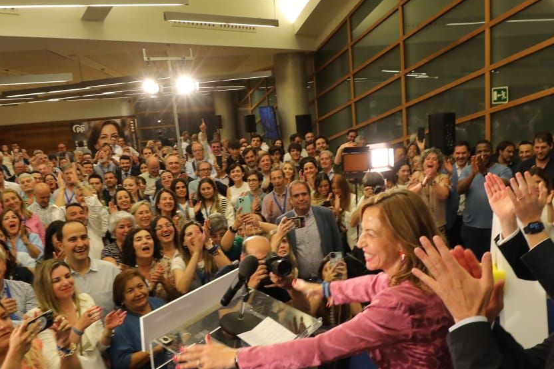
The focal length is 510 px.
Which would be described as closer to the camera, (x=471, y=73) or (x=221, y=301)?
(x=221, y=301)

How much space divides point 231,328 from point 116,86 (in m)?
14.9

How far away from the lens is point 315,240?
12.9 feet

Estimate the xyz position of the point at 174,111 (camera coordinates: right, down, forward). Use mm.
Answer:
(-1431, -1020, 7426)

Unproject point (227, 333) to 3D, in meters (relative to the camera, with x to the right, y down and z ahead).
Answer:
(-0.17, 0.53, 1.79)

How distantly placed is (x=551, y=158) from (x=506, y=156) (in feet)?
1.73

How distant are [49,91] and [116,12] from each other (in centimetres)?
644

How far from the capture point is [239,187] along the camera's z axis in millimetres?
6532

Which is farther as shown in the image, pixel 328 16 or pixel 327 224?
pixel 328 16

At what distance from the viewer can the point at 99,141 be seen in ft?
51.8

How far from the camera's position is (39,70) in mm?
15557

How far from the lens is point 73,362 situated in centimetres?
224

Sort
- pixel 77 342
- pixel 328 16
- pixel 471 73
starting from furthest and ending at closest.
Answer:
pixel 328 16 → pixel 471 73 → pixel 77 342

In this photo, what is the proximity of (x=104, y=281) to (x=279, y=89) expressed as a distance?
37.7 feet

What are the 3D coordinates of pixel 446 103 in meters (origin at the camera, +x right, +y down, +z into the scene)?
(2.88, -1.36, 8.48)

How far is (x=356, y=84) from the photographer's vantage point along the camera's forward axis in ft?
38.6

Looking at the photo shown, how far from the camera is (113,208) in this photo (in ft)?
19.0

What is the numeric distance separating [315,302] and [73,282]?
4.11 feet

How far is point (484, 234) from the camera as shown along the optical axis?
5313 mm

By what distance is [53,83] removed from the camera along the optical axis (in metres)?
12.6

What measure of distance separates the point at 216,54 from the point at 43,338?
1111 centimetres

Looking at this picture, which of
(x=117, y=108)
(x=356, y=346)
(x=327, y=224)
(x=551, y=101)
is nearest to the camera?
(x=356, y=346)
